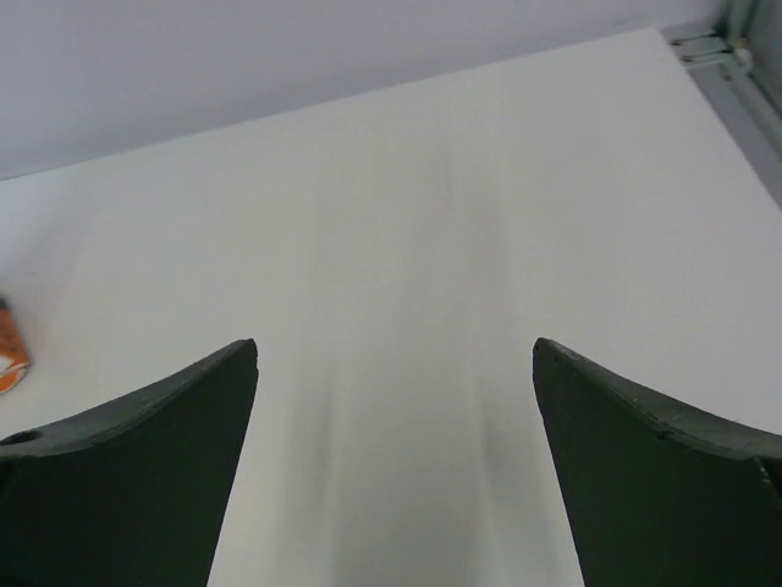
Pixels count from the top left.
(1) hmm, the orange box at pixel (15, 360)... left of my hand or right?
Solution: Left
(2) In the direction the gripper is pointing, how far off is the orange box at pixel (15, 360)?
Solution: About 12.5 cm
